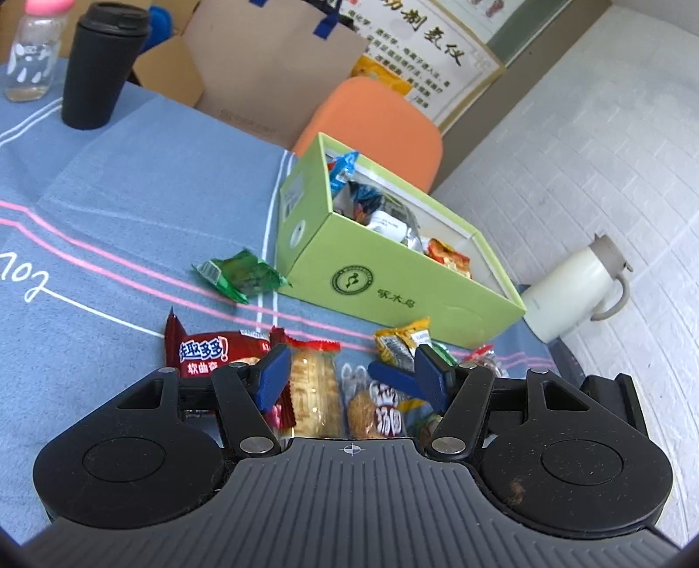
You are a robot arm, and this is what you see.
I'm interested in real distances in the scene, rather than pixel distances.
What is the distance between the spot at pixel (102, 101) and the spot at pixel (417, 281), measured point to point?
~0.365 m
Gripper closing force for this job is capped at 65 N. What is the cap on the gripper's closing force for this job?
The closing force is capped at 65 N.
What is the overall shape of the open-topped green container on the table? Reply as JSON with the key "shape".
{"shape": "rectangular box"}
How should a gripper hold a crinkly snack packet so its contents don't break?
Gently, with a light squeeze
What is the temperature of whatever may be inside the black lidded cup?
I can't tell the temperature of its contents from a photo.
